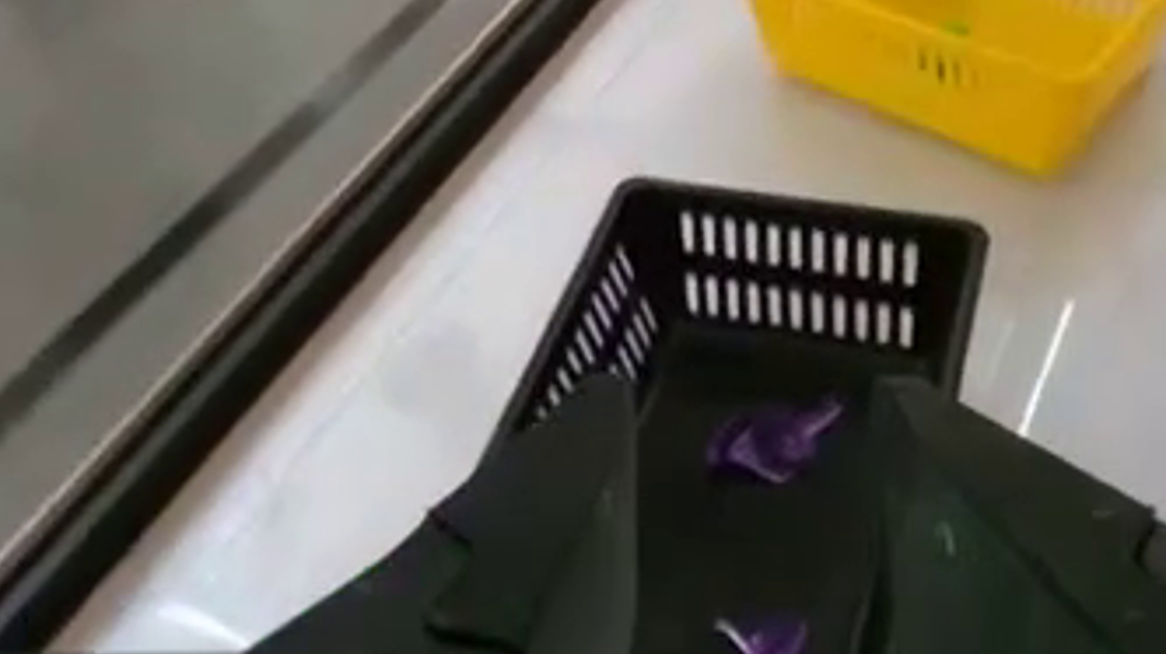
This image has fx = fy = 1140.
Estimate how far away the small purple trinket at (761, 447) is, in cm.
33.6
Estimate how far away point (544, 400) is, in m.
0.310
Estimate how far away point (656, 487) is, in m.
0.335
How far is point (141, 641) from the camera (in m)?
0.327
